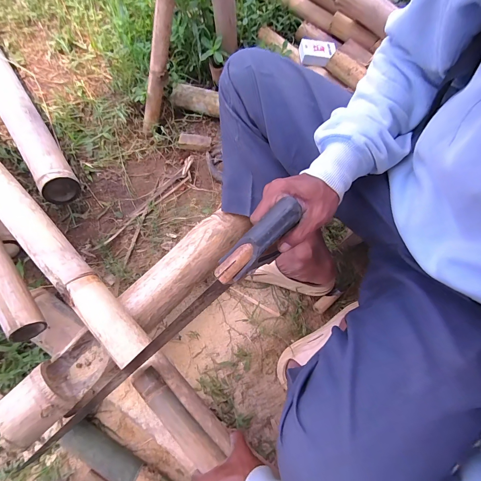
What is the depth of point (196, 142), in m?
0.79
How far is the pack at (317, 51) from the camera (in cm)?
79.7
